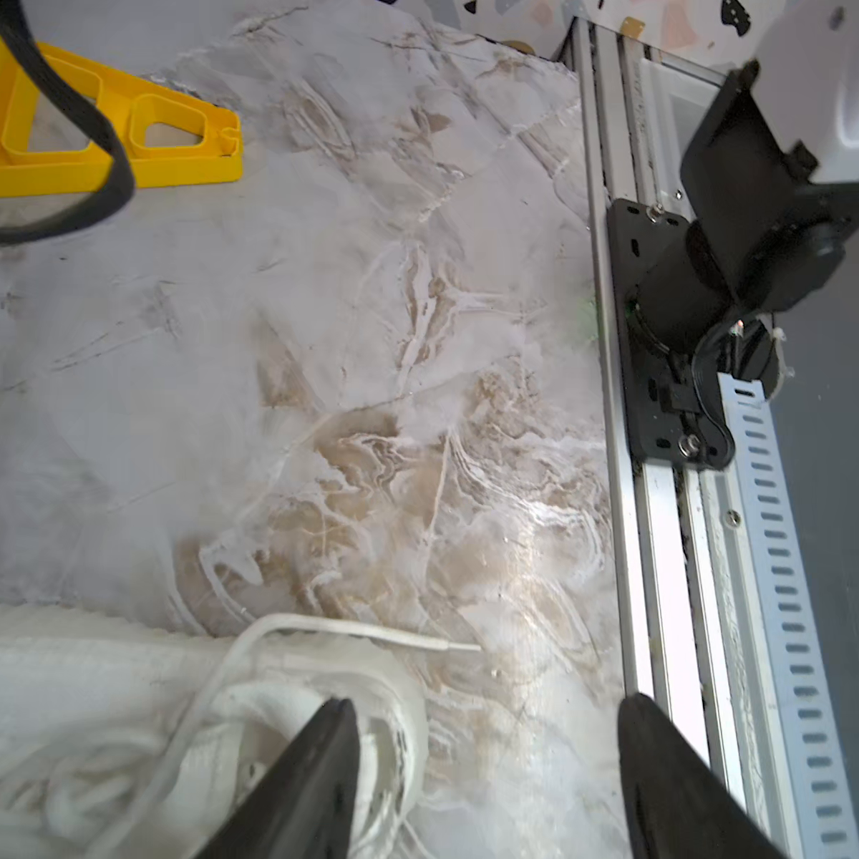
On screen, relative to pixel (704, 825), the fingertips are higher.
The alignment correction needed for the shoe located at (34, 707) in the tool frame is 144 mm to the left and 50 mm down.
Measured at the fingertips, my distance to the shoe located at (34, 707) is 158 mm.
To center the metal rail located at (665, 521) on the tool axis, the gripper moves 108 mm to the right and 84 mm down.
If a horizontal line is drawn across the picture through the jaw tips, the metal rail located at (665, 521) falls above it.
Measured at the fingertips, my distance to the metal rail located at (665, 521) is 228 mm.
